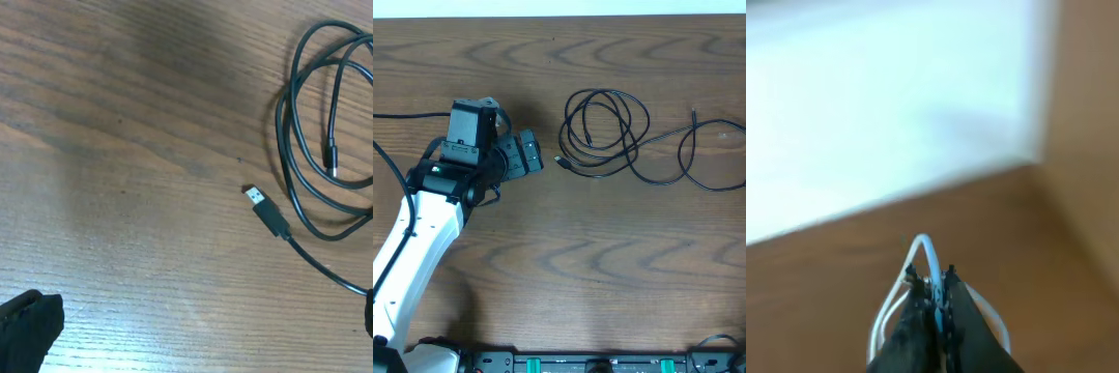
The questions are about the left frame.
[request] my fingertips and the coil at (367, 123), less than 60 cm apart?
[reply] Yes
